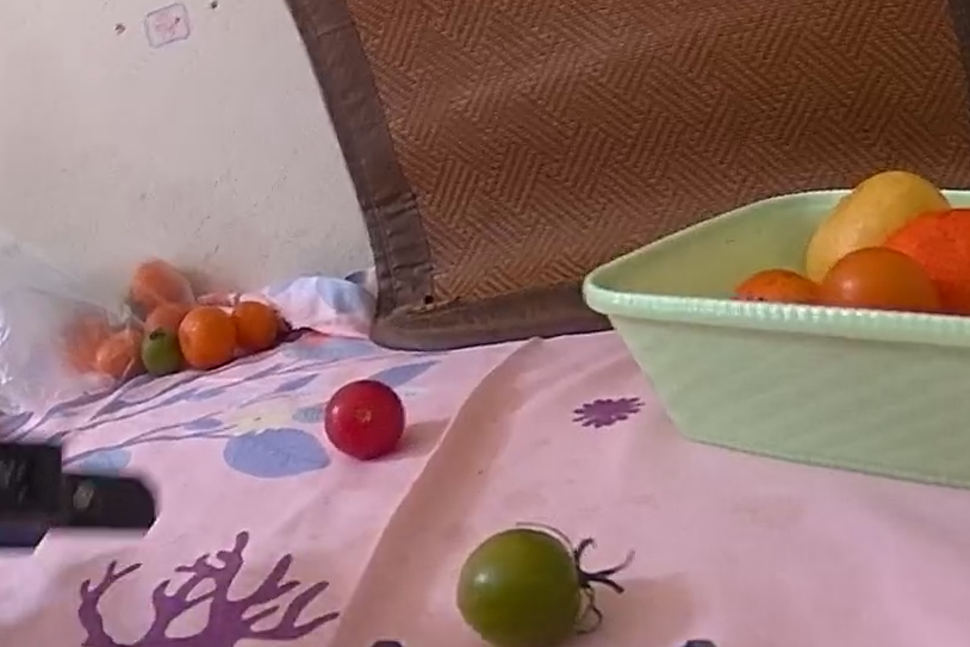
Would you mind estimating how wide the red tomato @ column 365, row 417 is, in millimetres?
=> 30 mm.
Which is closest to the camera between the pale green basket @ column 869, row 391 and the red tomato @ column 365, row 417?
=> The pale green basket.
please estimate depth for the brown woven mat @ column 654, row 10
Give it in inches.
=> 16.8 in.
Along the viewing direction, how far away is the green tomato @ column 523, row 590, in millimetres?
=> 196 mm.
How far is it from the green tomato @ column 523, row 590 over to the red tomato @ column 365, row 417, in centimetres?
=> 13.8 cm.
